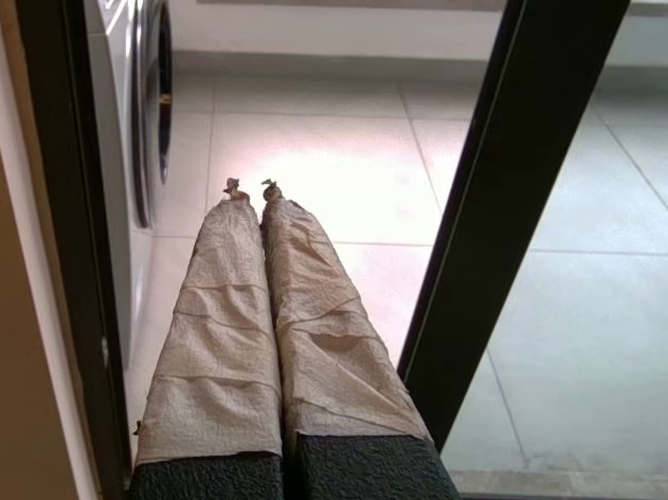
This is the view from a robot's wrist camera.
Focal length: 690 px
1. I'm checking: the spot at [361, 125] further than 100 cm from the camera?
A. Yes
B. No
A
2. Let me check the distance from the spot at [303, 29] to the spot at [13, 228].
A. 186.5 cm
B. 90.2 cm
A
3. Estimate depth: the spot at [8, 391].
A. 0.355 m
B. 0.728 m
B
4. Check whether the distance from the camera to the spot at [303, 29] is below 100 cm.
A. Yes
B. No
B
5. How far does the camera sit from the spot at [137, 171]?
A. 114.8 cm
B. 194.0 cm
A
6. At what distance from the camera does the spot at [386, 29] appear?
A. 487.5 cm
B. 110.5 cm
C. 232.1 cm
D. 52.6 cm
C
